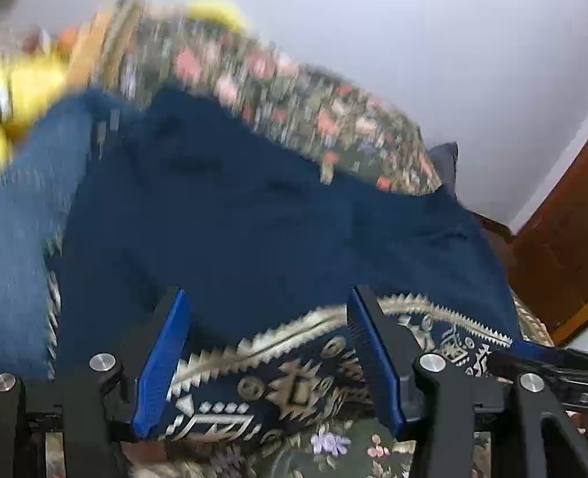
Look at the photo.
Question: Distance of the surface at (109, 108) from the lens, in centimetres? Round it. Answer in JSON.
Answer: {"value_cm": 27}

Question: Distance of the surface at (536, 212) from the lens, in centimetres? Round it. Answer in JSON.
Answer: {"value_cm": 192}

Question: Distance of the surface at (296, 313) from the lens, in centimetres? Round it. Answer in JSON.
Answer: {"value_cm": 18}

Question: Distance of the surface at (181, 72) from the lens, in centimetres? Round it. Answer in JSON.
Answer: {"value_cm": 42}

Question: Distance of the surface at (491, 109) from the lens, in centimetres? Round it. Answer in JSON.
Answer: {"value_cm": 149}

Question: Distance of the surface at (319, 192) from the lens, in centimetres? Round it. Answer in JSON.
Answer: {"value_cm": 28}

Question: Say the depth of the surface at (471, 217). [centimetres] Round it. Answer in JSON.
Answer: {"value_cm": 39}

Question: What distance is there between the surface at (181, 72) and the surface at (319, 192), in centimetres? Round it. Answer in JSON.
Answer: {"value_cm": 29}

